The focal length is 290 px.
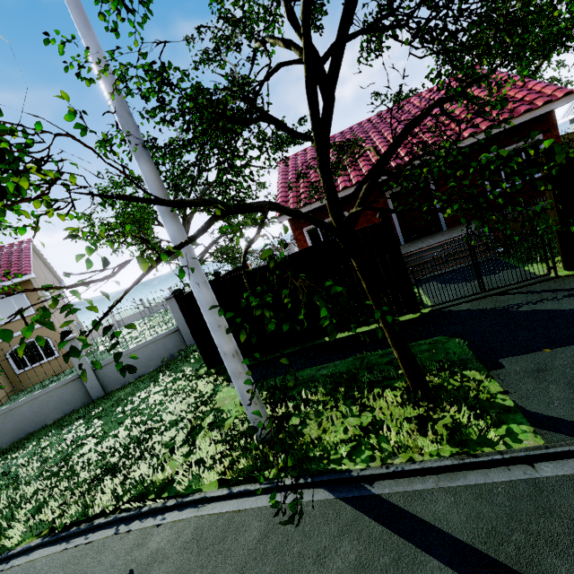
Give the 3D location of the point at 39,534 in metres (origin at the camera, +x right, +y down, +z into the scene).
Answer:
(-4.17, 4.16, 4.83)

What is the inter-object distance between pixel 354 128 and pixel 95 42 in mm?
13837

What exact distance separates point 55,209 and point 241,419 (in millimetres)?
4871

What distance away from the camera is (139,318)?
1374 inches

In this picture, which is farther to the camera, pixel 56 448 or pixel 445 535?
pixel 56 448

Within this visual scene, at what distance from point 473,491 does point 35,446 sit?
10.8 metres

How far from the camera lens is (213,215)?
2.27 metres

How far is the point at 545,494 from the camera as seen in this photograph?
265 centimetres

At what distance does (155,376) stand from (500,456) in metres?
10.4

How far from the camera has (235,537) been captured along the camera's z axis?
3398 millimetres

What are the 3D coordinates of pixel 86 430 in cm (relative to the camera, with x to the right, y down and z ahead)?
(-566, 404, 811)

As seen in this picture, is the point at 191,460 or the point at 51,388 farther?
the point at 51,388

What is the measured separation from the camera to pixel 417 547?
2.62m

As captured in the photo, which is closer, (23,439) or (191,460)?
(191,460)

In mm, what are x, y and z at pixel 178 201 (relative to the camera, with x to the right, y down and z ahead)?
(-838, -664, 2227)

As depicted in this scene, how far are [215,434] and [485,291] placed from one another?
659 cm

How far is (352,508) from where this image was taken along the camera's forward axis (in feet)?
10.5

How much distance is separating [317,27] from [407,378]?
5708 millimetres

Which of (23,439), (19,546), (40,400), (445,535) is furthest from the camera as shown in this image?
(40,400)

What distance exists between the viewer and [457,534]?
260 centimetres

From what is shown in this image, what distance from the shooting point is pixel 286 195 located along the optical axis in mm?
13023

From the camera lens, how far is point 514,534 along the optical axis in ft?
8.06

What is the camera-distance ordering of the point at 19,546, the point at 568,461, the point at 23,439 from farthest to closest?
the point at 23,439, the point at 19,546, the point at 568,461
